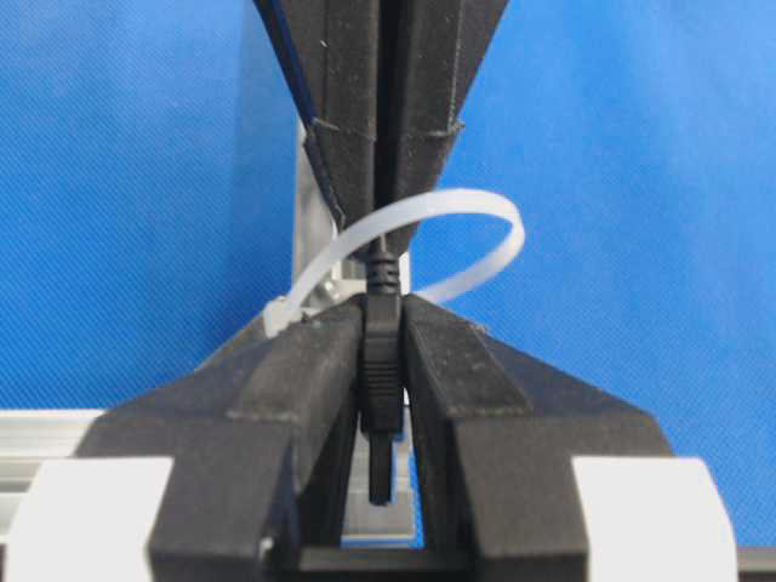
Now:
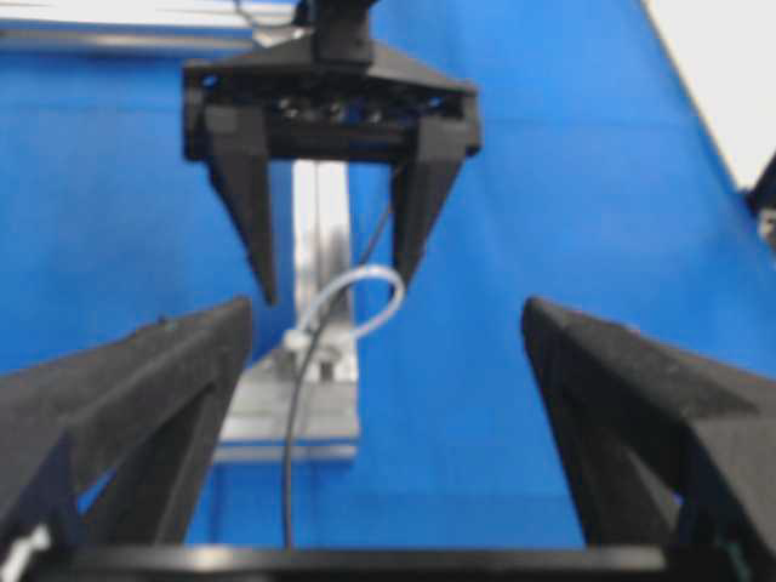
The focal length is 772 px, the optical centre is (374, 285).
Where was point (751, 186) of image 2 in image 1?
out of view
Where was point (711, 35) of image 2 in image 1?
out of view
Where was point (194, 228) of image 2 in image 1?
[120, 47]
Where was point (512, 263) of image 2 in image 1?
[714, 114]
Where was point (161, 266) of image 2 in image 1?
[55, 125]
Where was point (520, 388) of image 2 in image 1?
[734, 381]
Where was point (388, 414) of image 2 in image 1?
hidden
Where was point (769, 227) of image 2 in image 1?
out of view
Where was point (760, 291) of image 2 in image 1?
out of view
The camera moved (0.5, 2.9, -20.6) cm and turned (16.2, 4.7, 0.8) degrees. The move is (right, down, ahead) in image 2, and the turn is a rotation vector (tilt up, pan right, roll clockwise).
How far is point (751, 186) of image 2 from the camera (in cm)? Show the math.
Same point in image 1: out of view, so can't triangulate
Depth by eye ≈ 54.0 cm
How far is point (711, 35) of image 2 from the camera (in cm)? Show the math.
Same point in image 1: out of view, so can't triangulate
Depth by eye ≈ 67.1 cm
